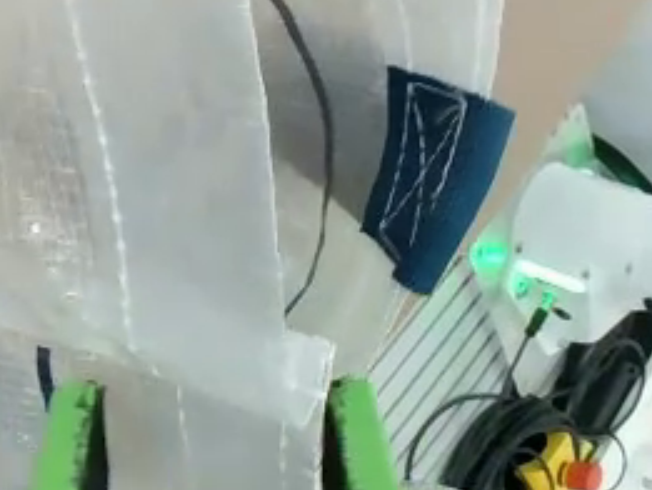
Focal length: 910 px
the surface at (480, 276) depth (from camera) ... 87.7 centimetres
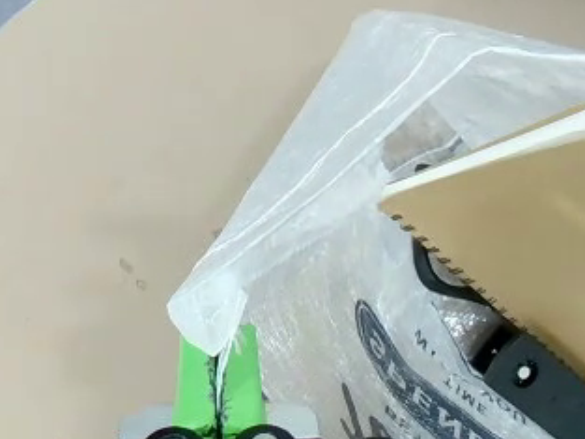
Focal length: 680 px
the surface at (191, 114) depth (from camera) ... 37.8 centimetres
